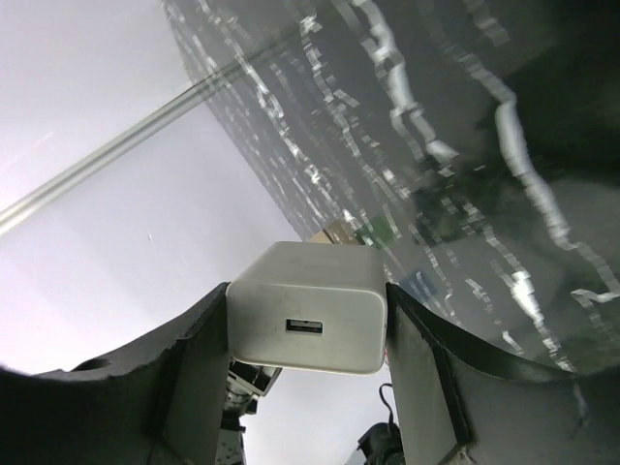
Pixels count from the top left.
(1) What distance is the small white cube from the robot's fingertips? Measure in cm.
Solution: 3.3 centimetres
